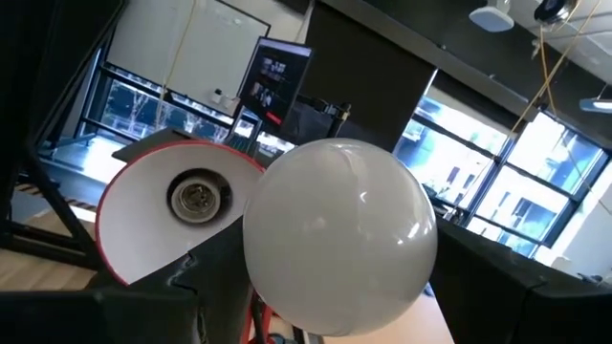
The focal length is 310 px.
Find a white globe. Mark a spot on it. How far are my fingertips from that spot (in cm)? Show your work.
Where the fingertips would meet: at (341, 225), depth ≈ 10.9 cm
White globe: at (340, 232), depth ≈ 7.8 cm
Ahead = object depth - fingertip depth = 7.8 - 10.9 = -3.1 cm
Right of the fingertips ≈ -0.3 cm
Down from the fingertips ≈ -0.3 cm
Distance = sqrt(ahead^2 + right^2 + down^2) = sqrt((-3.1)^2 + (-0.3)^2 + (-0.3)^2) = 3.1 cm
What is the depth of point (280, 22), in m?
3.125
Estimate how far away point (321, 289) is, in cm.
7.9
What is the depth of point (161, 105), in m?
2.917
